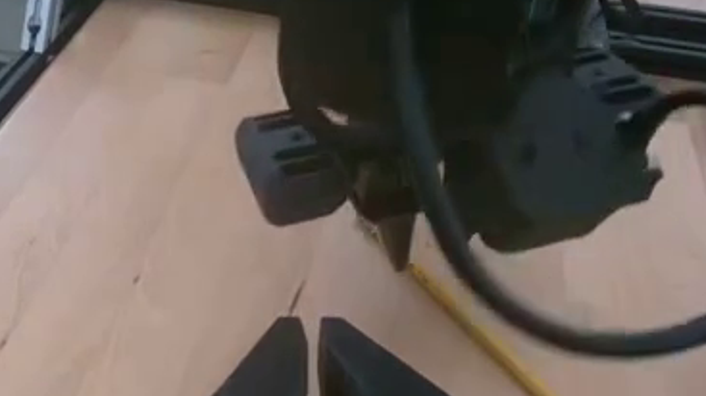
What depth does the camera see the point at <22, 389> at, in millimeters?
The camera is 275 millimeters from the point at <22, 389>.
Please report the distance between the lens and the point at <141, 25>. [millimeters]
Somewhere near 513 millimeters.
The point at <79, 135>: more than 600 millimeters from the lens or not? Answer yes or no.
No.
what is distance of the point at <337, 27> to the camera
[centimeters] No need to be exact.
That's 16 centimeters.
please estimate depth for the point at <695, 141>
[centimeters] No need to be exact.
Roughly 48 centimeters.
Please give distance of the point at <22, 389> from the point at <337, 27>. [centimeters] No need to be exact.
I get 23 centimeters.
